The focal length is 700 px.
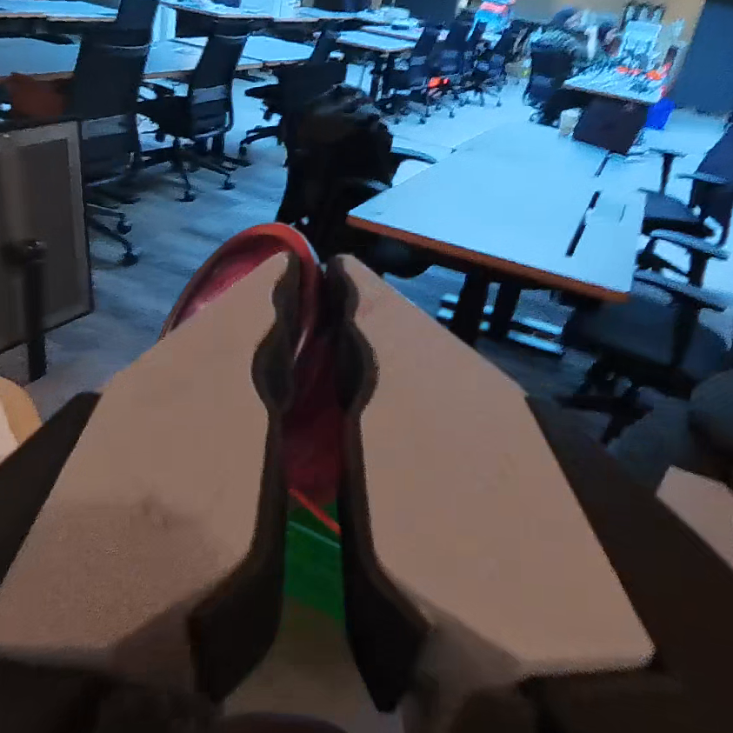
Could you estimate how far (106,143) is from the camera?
2.900 meters

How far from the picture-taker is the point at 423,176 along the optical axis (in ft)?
7.909

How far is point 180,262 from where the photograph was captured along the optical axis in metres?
3.225

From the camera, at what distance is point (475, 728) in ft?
0.200

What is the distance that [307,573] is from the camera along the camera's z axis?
67.7cm

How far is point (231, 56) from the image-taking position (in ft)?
12.643

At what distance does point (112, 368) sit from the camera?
232.7cm

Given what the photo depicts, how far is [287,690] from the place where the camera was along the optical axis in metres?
0.621

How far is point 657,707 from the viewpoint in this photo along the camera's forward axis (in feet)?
0.211
